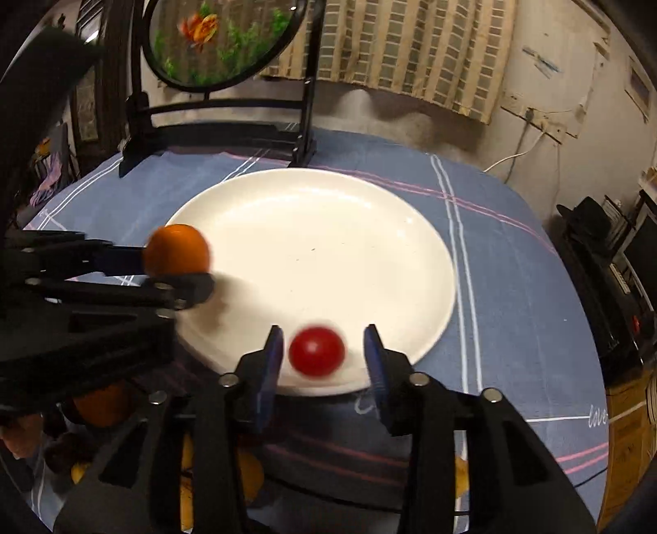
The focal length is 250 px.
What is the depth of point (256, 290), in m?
0.19
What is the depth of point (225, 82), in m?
0.28
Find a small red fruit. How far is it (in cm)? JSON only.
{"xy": [316, 349], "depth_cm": 12.9}
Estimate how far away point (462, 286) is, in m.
0.21
